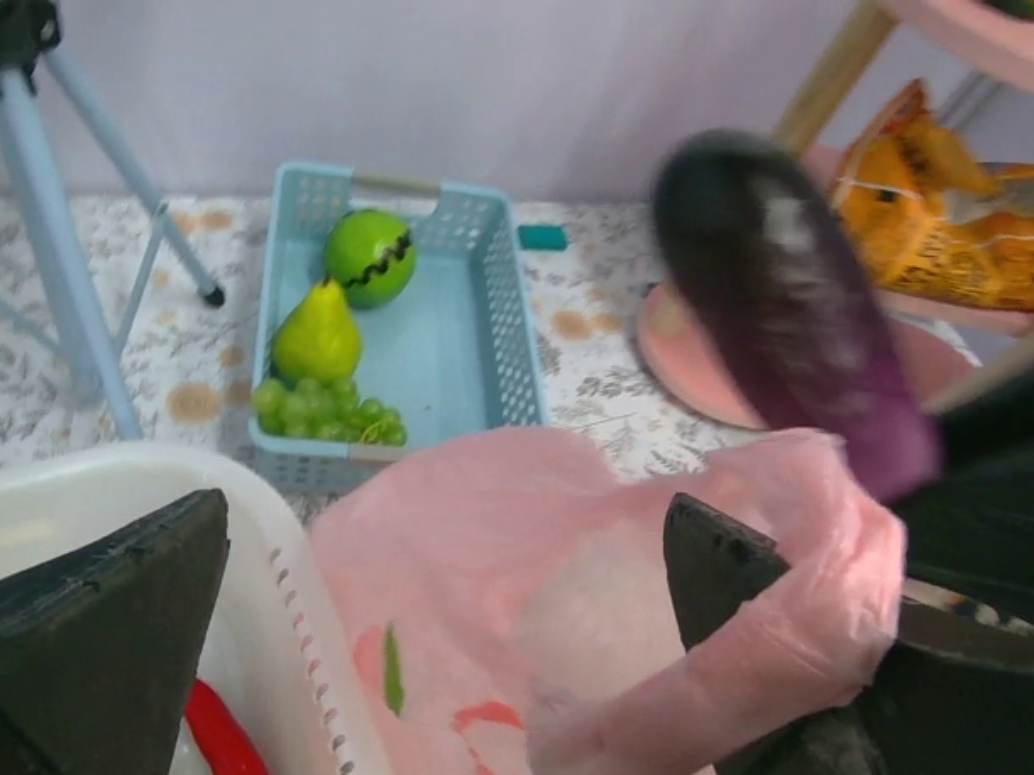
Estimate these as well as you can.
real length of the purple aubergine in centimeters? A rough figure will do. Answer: 11 cm
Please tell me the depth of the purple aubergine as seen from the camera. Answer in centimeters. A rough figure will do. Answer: 18 cm
